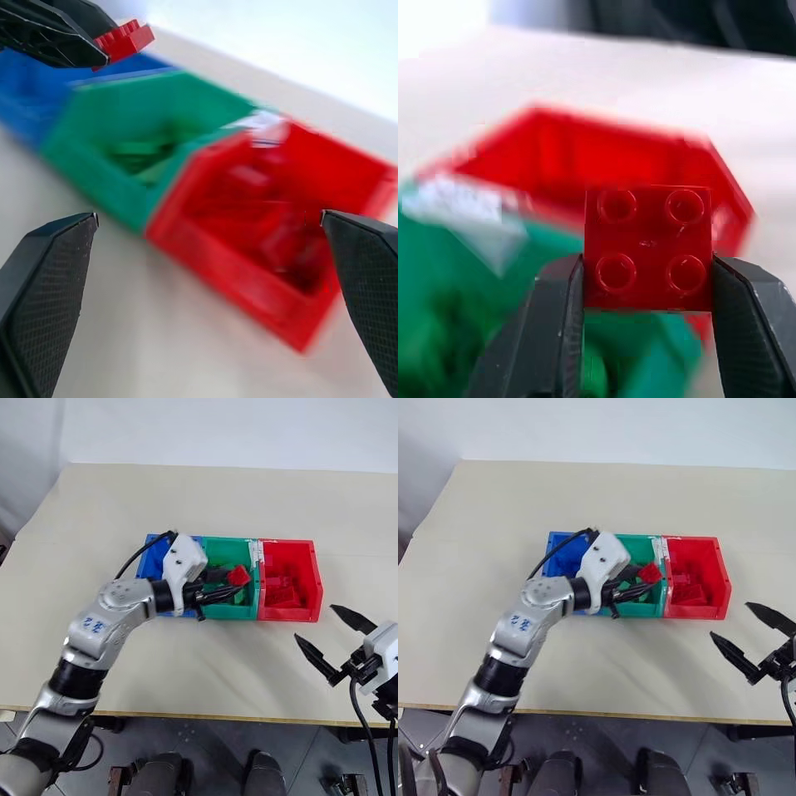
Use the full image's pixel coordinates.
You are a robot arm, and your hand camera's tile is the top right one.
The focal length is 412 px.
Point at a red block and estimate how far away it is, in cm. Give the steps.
Location: (649, 248)
Edges: (585, 247), (711, 247)
Apparent span = 711 − 585 = 126 px
Physical span ≈ 2.9 cm
Distance from the camera = focal length × physical span ÷ apparent span = 412 × 2.9 ÷ 126 = 9.5 cm
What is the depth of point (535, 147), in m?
0.32
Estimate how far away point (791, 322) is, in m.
0.07
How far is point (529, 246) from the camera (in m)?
0.20
